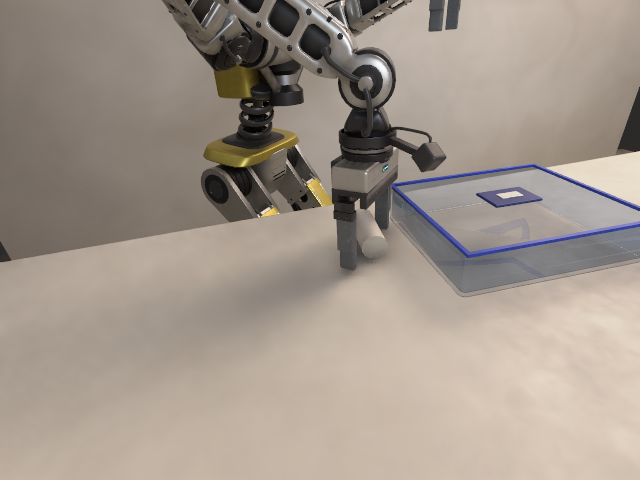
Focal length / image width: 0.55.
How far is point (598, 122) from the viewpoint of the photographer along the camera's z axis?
2.454m

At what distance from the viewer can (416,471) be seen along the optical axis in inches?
10.06

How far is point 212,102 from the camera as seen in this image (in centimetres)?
174.4

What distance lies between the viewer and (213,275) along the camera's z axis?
0.484 meters

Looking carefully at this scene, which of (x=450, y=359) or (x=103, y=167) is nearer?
(x=450, y=359)

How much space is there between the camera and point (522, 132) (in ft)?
7.616

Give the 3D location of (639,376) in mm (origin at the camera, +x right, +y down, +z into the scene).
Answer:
(276, 118, 311)

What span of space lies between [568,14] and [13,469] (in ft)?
9.209

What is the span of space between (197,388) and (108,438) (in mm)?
74

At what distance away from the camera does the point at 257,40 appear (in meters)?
0.696

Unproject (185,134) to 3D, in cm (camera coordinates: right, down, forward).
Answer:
(-66.5, -52.2, 177.8)

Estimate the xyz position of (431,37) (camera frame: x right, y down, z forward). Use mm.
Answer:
(585, -1062, 1884)

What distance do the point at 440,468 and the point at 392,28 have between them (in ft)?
6.565

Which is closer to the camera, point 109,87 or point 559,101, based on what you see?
point 109,87

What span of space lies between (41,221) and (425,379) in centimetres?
208.9

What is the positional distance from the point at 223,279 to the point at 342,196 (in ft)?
0.626

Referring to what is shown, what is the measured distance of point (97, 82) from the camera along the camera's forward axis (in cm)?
158.1

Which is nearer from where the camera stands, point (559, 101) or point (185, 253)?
point (185, 253)

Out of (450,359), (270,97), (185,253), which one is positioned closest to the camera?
(450,359)

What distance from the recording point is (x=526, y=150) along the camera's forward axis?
239.8 centimetres

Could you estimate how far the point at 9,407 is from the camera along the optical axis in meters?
0.322

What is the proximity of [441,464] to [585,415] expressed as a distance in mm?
127

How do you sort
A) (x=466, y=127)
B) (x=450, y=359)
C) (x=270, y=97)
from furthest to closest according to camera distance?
(x=466, y=127), (x=270, y=97), (x=450, y=359)
